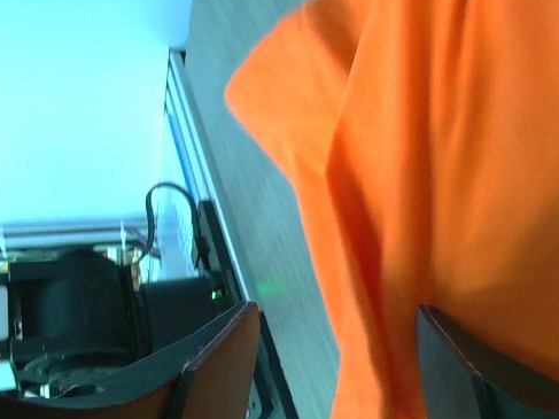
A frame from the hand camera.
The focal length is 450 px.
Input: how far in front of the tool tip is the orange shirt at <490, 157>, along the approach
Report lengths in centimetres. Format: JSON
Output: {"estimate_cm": 1.8}
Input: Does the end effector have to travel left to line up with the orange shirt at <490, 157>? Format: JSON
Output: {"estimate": false}
